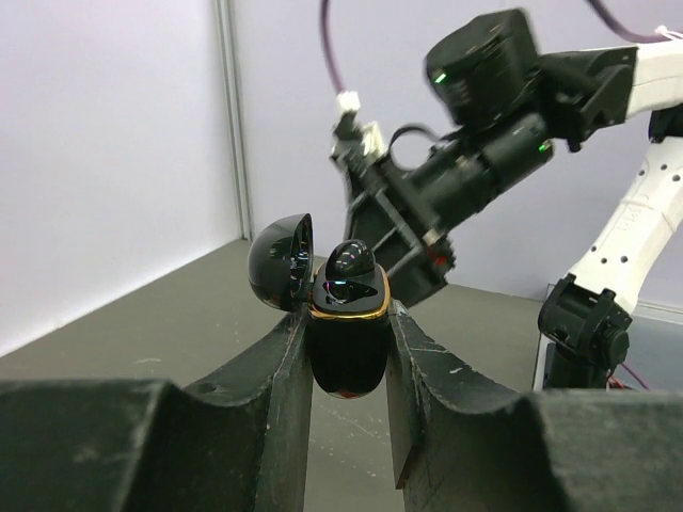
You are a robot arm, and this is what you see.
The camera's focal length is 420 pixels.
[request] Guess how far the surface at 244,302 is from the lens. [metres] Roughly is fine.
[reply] 0.76 metres
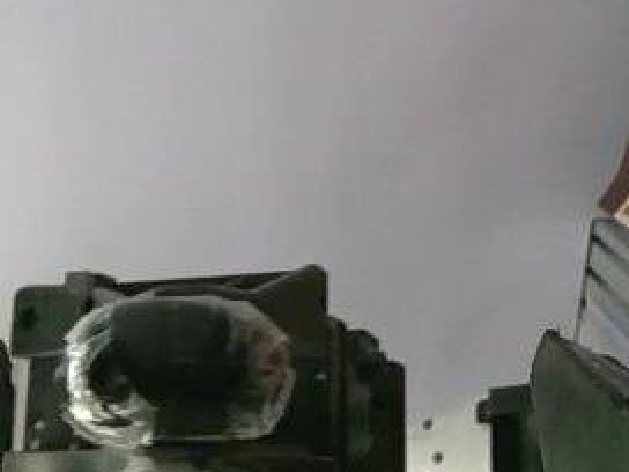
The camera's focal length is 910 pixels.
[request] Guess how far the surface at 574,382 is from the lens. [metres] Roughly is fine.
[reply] 0.13 metres
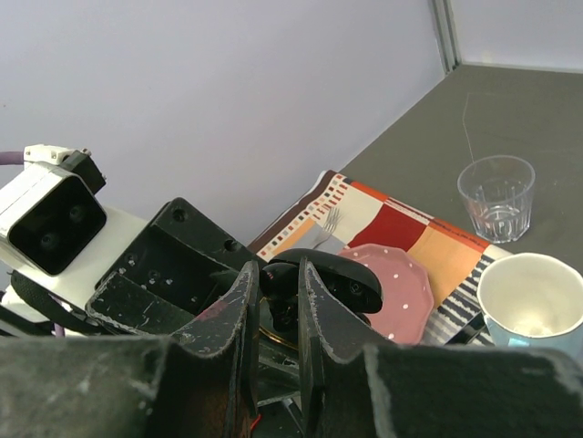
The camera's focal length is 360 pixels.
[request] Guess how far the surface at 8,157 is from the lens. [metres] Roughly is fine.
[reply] 0.19 metres
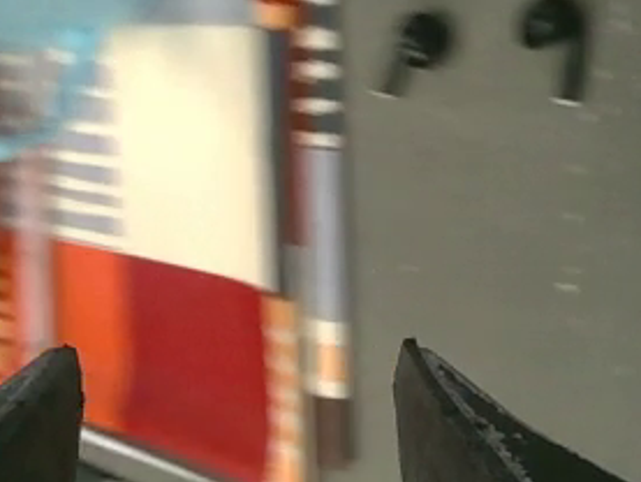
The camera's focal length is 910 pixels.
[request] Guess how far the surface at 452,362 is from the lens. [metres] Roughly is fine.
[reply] 0.31 metres
